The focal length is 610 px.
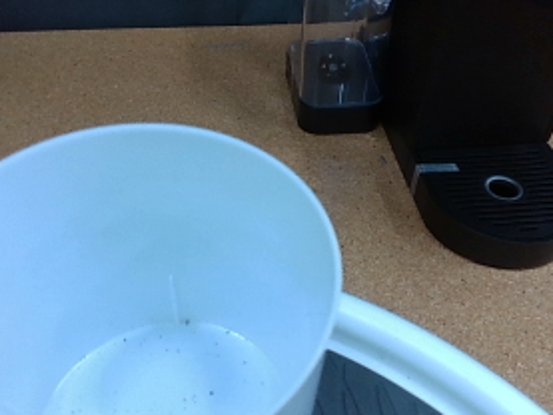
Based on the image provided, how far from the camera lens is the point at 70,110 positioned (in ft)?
1.88

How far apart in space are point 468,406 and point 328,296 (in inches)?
3.26

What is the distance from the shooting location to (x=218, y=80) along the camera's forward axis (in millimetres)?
618

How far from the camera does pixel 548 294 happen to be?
0.43 metres

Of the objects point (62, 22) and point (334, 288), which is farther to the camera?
point (62, 22)

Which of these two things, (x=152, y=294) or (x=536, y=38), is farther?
(x=536, y=38)

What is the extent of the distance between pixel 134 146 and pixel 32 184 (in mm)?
21

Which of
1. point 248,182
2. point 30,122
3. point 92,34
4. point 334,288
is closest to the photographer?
point 334,288

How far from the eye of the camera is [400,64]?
50.2cm

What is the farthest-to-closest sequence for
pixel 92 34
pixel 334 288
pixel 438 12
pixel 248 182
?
pixel 92 34, pixel 438 12, pixel 248 182, pixel 334 288

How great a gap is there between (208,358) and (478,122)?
0.38 m

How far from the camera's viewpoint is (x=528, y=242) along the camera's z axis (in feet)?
1.40

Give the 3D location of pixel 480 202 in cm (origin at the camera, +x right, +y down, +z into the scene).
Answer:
(15.2, -0.4, 45.6)

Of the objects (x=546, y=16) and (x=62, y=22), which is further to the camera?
(x=62, y=22)

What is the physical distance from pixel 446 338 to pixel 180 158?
31.7 cm

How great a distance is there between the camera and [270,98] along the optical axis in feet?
1.96

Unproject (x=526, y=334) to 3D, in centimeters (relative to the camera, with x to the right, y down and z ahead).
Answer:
(16.6, 8.4, 40.6)

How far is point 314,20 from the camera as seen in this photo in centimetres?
49.7

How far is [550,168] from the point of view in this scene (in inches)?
19.17

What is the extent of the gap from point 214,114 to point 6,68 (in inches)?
8.72

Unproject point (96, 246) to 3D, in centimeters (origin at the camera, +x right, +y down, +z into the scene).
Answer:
(-4.1, 0.9, 14.2)

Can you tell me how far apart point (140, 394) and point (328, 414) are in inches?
2.00

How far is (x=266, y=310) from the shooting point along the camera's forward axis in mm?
152
